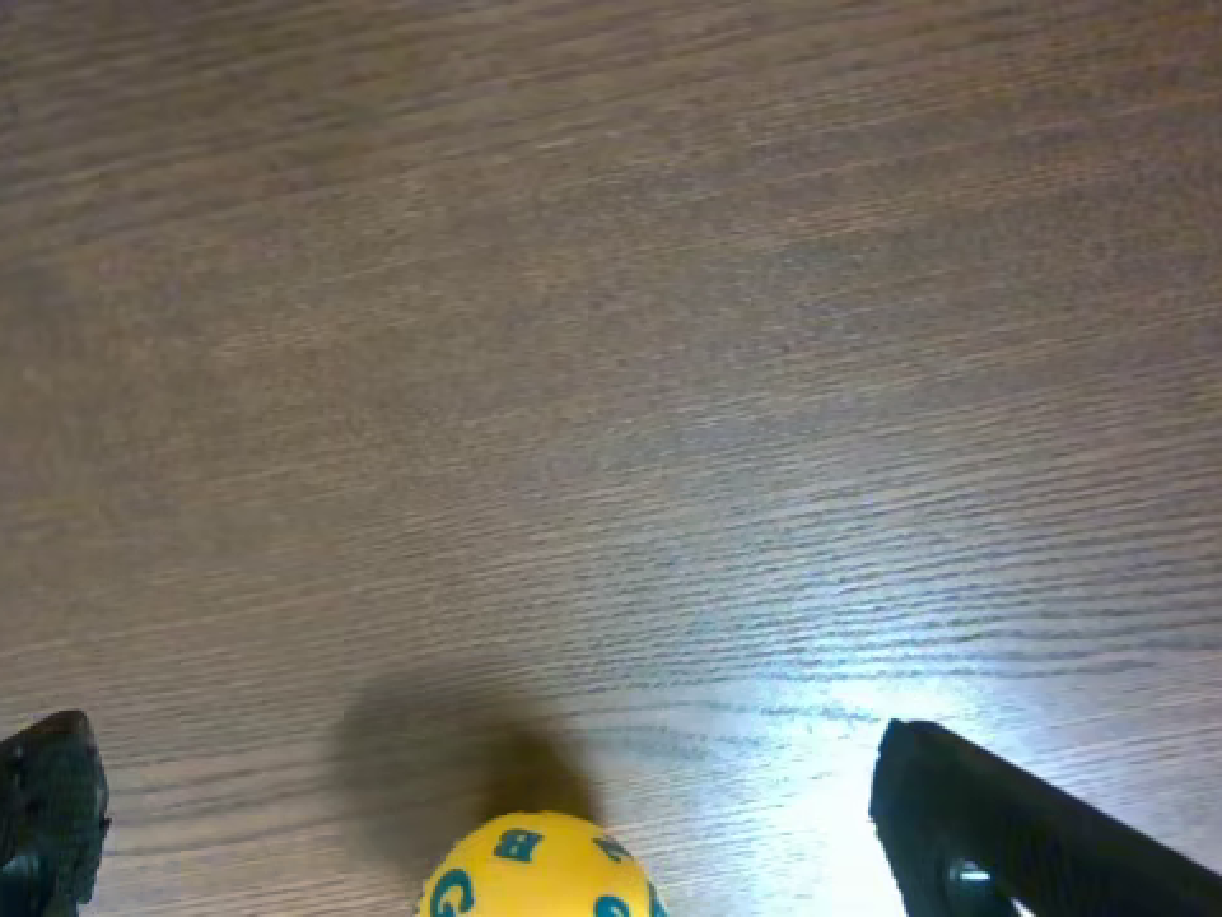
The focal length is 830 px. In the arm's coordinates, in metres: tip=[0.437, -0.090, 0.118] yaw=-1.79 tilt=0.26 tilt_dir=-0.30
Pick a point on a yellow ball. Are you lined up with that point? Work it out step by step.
Yellow ball: at (538, 867)
Where the gripper would land: (491, 506)
Offset right in the picture ~ 0.011 m
Offset up in the picture ~ -0.076 m
Picture right, in the arm's axes = (cos(yaw), sin(yaw)) = (cos(-1.79), sin(-1.79)) = (-0.217, -0.976)
Picture up, in the arm's axes = (-sin(yaw), cos(yaw)) = (0.976, -0.217)
Move = offset right * picture right + offset up * picture up = 0.011 * (-0.217, -0.976) + (-0.076) * (0.976, -0.217) = (-0.077, 0.006) m
Target = tip + move = (0.437, -0.090) + (-0.077, 0.006) = (0.360, -0.084) m
Length of the move = sqrt((-0.077)**2 + 0.006**2) = 0.077 m
Lined up (within 0.02 m)? 0.077 >= 0.02, so no
